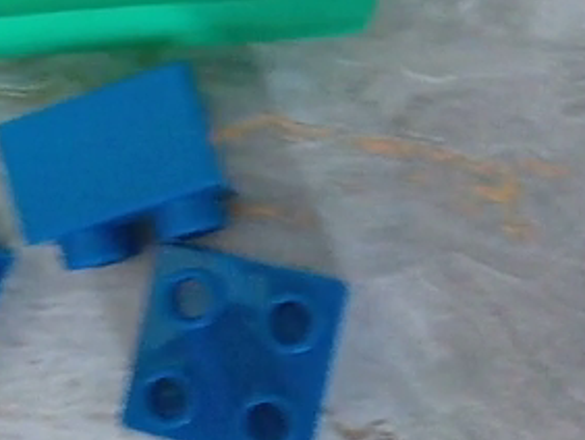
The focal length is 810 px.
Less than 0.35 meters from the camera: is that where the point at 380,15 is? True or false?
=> True.
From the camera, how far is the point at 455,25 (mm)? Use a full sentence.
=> The point at 455,25 is at a depth of 149 millimeters.
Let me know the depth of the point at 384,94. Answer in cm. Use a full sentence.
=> Looking through the camera, the point at 384,94 is about 14.9 centimeters away.
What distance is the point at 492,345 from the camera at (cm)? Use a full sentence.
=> Seen from the camera, the point at 492,345 lies at a depth of 14.7 centimeters.
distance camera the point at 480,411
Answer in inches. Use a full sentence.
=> The camera is separated from the point at 480,411 by 5.8 inches.
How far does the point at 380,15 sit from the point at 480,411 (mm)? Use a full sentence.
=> The estimated distance from the point at 380,15 to the point at 480,411 is 73 millimeters.
